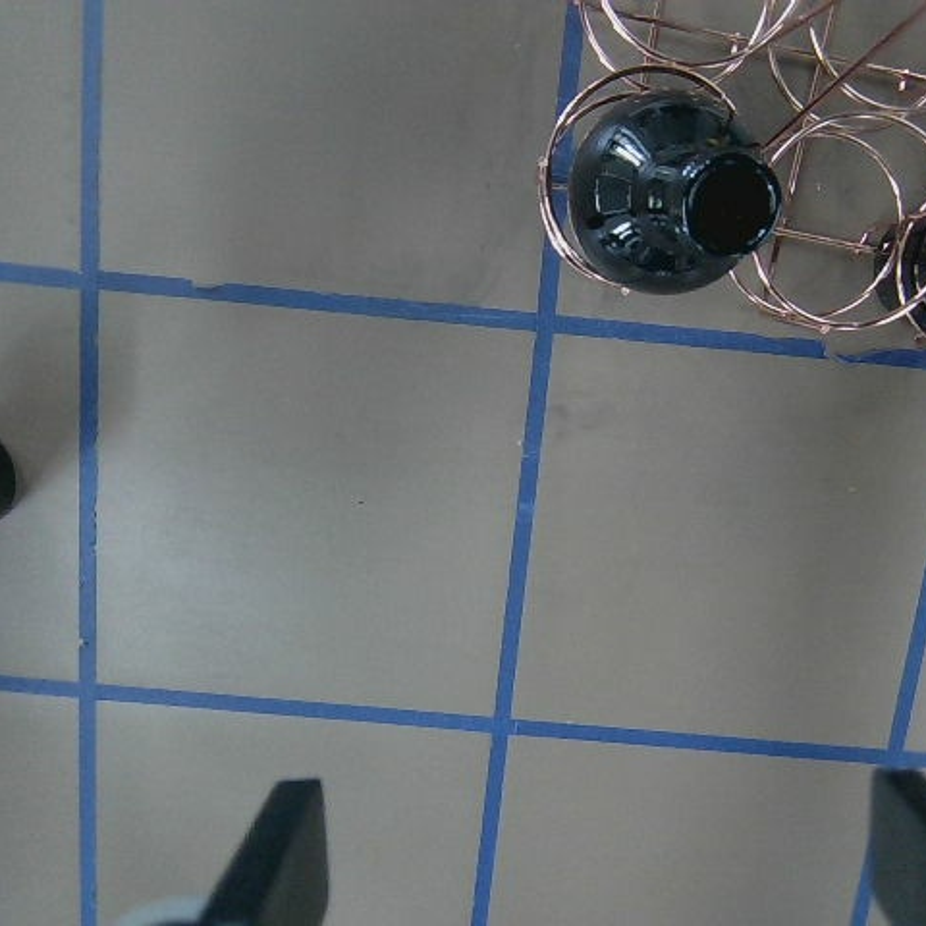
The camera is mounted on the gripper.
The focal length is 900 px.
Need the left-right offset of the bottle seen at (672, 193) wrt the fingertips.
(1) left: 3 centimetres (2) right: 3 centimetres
2
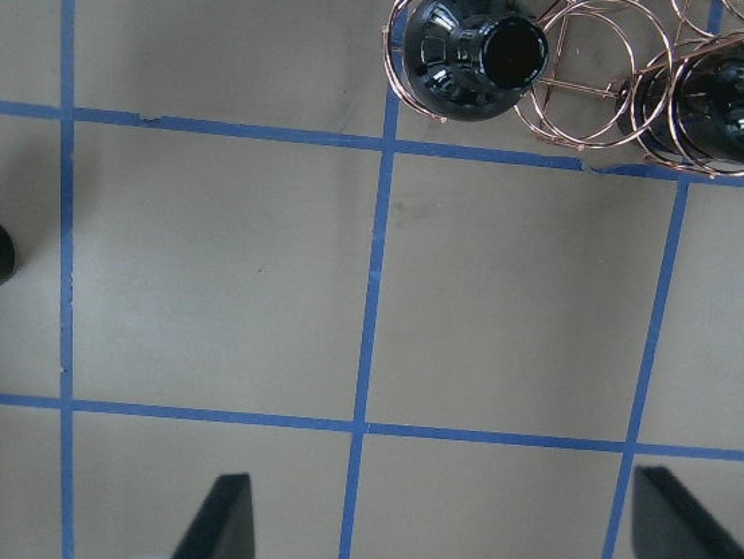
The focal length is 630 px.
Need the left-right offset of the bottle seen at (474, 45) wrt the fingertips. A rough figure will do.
Right: 2 centimetres.
